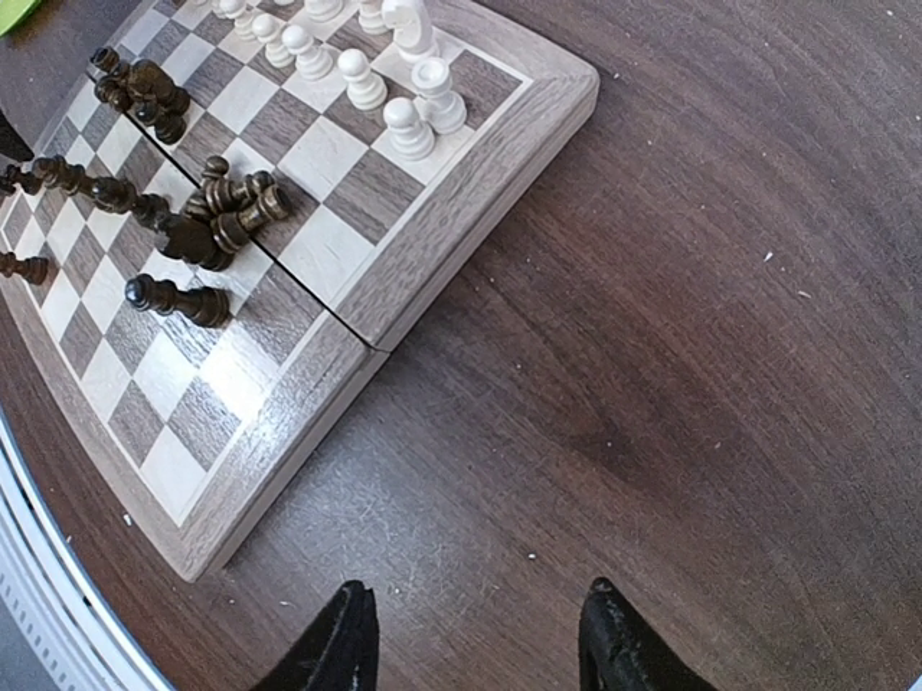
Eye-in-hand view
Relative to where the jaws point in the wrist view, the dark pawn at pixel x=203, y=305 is 3.2cm up.
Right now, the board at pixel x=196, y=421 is 14.8cm from the gripper tips.
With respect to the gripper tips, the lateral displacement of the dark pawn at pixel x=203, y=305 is 10.4cm to the left.
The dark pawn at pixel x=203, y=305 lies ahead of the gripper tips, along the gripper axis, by 9.9cm.
